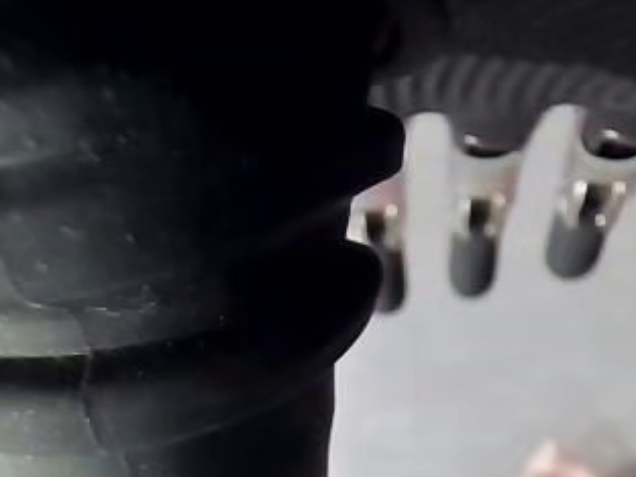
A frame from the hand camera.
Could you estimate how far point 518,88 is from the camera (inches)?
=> Depth: 3.9 inches.
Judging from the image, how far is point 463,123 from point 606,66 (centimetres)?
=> Approximately 7.0 centimetres.
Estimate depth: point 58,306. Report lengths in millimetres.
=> It's 61 millimetres away.
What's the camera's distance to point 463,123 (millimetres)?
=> I'd say 161 millimetres.
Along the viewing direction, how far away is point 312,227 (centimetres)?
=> Close to 6.5 centimetres.
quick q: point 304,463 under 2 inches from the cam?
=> No
